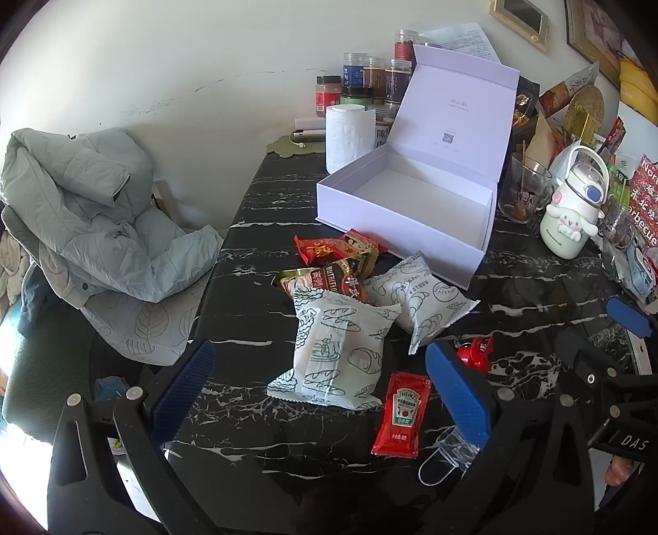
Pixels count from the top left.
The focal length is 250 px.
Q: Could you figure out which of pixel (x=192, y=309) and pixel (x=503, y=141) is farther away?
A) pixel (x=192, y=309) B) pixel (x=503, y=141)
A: A)
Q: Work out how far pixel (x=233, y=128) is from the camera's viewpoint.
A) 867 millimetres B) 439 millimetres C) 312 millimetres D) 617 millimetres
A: D)
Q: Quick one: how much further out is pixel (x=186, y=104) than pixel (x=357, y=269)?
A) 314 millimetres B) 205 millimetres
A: A)
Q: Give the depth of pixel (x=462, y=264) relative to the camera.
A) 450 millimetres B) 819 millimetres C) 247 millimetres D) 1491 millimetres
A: C)
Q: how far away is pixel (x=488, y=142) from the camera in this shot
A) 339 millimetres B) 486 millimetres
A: A)
